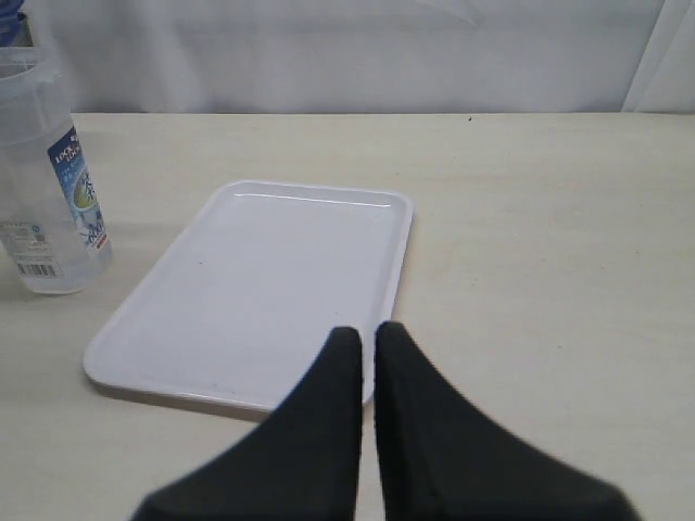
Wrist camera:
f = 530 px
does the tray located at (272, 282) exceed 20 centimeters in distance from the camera Yes
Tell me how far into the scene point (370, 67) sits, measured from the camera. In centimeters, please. 68.5
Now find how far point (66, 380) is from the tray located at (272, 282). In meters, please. 0.155
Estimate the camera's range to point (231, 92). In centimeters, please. 72.2
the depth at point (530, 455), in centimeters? 6.5
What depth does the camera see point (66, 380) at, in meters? 0.354
